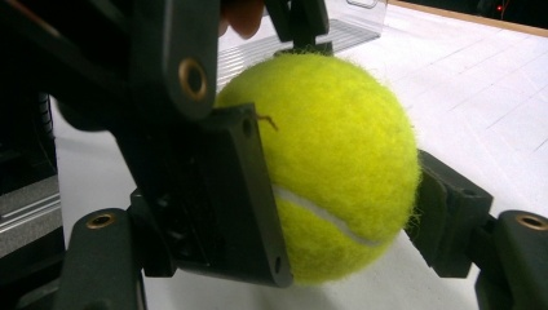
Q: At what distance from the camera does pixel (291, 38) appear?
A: Somewhere near 10.5cm.
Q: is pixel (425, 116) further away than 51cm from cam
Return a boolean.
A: False
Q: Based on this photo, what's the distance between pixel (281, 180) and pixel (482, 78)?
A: 29.6cm or so.
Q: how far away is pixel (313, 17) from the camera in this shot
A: Approximately 9.7cm.
